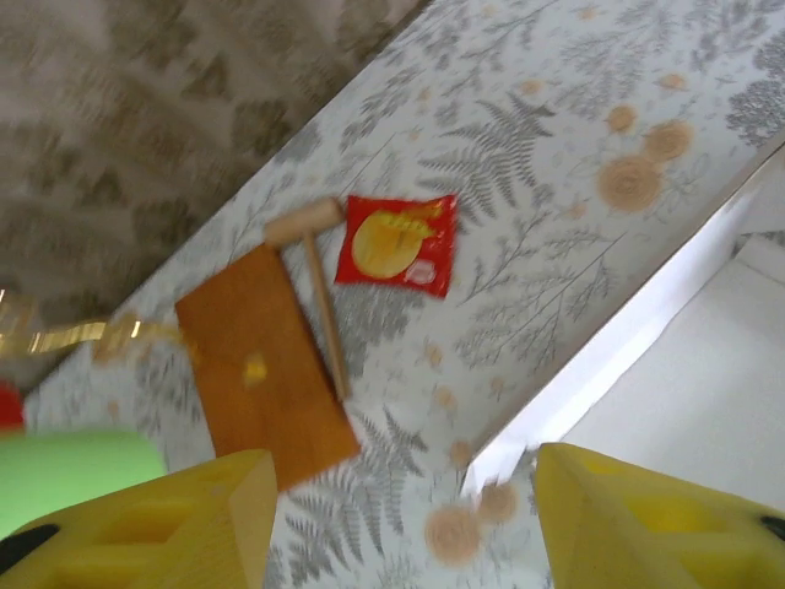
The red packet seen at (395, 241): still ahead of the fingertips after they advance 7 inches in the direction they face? yep
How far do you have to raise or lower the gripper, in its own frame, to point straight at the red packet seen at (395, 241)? down 2.4 inches
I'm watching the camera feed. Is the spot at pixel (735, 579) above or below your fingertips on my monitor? below
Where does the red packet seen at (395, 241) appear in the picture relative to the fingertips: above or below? above
